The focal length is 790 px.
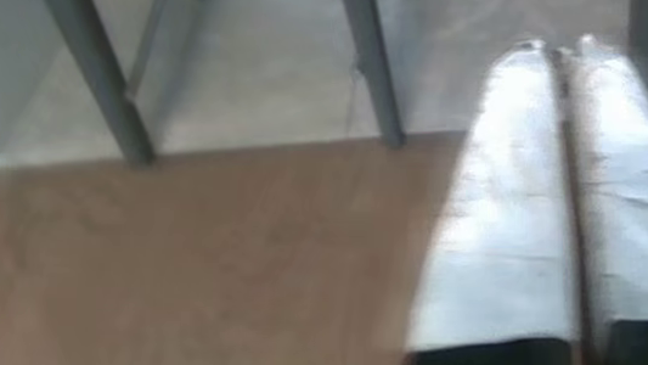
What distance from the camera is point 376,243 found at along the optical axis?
95.9cm

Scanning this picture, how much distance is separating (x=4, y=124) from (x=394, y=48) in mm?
571

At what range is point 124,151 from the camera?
1105 millimetres

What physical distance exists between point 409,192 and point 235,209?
22.1 cm

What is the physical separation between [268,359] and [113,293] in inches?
8.80

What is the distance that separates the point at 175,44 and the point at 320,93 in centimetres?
29.2

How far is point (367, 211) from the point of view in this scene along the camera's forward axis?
998 mm

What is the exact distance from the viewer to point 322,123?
1.124 metres

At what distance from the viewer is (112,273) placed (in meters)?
1.023

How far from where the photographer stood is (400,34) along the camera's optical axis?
123.4 cm

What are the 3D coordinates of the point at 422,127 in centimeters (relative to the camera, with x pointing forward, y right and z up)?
(107.8, 13.6, 7.6)

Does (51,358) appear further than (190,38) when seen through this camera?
No

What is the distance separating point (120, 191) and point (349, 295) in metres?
0.369

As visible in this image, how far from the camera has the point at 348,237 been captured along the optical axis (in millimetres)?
975

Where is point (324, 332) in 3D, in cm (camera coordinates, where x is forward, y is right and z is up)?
(89.5, 0.4, -16.2)

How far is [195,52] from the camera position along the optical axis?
1.299 m

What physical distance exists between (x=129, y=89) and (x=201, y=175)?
0.144m

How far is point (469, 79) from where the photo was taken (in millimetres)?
1126

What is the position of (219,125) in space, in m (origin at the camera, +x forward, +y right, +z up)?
(1.165, -0.142, 0.082)
